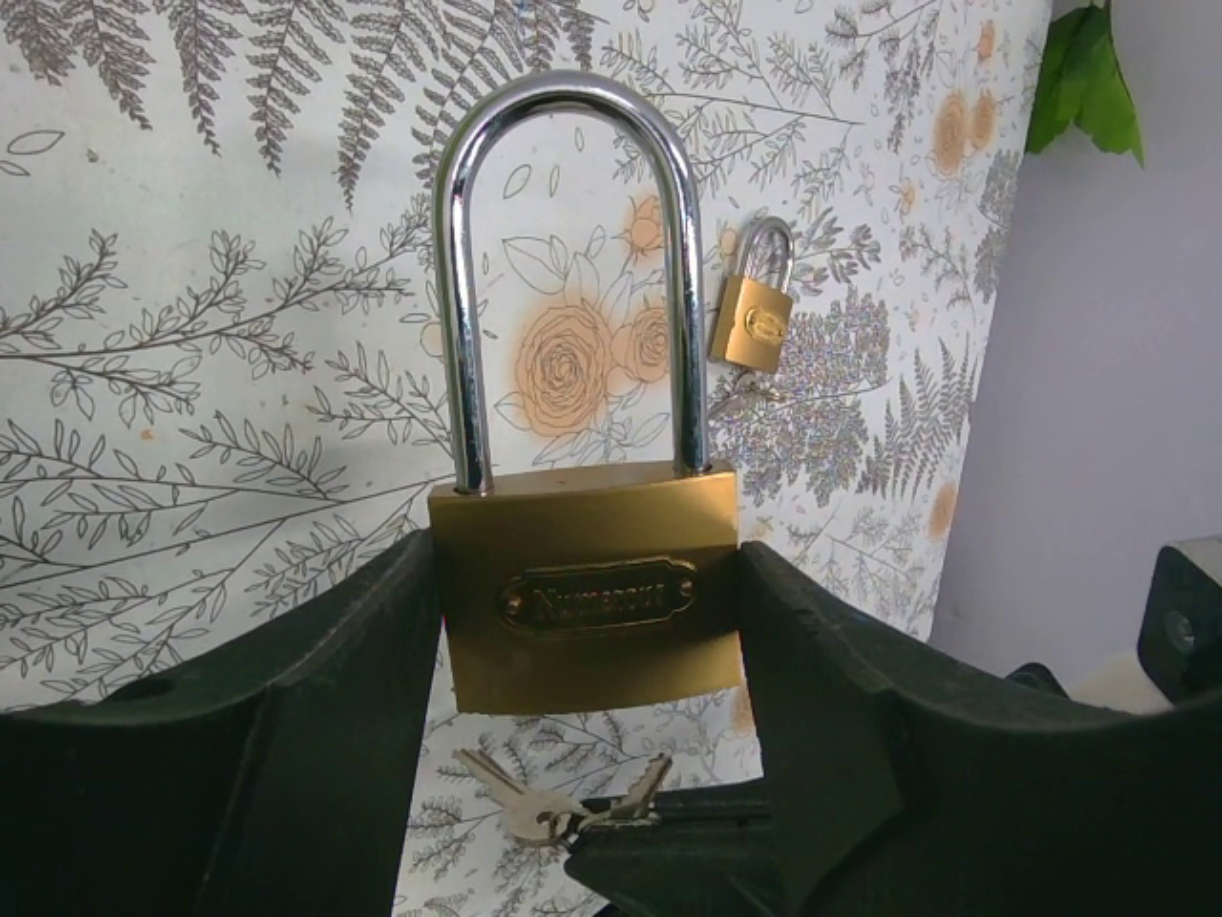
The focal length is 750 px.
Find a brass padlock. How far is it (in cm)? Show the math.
Pixel: (587, 577)
Edge pixels: (573, 73), (587, 709)
Apparent size = sqrt((587 - 573)^2 + (709 - 73)^2) = 636 px
Real size ≈ 11.5 cm
Depth = focal length * real size / apparent size = 750 * 11.5 / 636 = 13.6 cm
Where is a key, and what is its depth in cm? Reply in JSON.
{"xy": [537, 816], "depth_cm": 18.6}
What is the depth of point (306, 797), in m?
0.080
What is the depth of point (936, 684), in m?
0.078
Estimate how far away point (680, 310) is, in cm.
13.3
